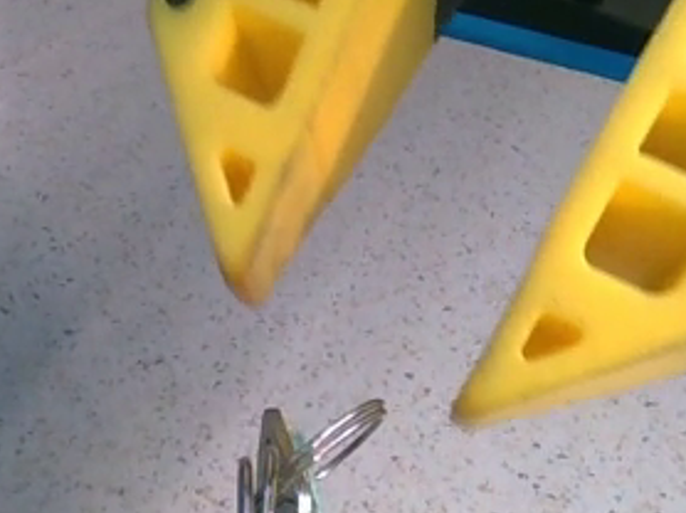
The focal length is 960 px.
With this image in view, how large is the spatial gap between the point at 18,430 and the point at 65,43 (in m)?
0.333

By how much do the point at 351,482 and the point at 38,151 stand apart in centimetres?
26.2

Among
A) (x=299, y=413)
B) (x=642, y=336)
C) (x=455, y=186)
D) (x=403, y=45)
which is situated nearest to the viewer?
(x=642, y=336)

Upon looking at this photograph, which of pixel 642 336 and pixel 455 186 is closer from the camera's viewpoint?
pixel 642 336

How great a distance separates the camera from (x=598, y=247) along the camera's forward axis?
0.372 feet

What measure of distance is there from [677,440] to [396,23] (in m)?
0.317

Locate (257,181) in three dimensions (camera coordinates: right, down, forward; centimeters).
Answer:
(-1.0, -0.9, 11.4)

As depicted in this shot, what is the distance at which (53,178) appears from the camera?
0.486m

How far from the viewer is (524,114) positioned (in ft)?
1.998

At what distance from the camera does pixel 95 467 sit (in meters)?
0.345

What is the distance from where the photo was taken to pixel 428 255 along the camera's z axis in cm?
47.7

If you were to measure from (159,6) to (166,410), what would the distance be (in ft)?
0.904

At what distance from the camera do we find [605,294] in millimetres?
106

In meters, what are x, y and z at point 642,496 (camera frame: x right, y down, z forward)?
(0.111, 0.090, 0.374)

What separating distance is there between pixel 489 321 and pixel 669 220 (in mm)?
341

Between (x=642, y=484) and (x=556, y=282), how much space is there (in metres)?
0.298

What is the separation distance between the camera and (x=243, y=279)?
0.117 metres

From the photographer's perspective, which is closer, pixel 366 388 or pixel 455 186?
pixel 366 388

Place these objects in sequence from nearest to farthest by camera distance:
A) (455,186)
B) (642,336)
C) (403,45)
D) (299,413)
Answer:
(642,336) < (403,45) < (299,413) < (455,186)

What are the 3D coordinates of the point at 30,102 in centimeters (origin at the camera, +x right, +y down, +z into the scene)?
(-18.2, -9.0, 54.4)

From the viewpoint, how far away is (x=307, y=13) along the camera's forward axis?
0.112 m

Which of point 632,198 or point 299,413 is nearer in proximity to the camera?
point 632,198

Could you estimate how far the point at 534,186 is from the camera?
54.4cm
